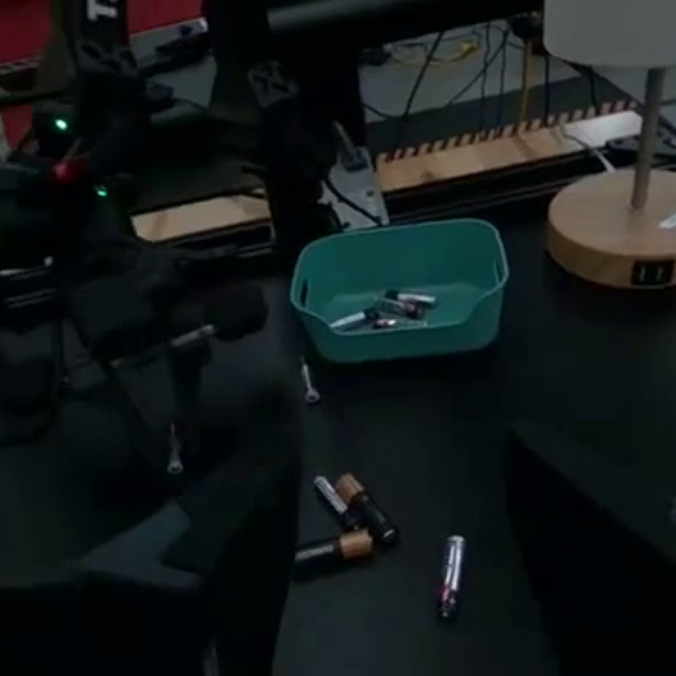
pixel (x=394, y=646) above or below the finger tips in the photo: below
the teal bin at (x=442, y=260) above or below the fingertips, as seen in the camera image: above
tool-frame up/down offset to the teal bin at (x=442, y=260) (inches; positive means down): +2
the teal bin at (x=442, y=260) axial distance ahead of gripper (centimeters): 39
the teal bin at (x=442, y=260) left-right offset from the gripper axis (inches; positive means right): +3
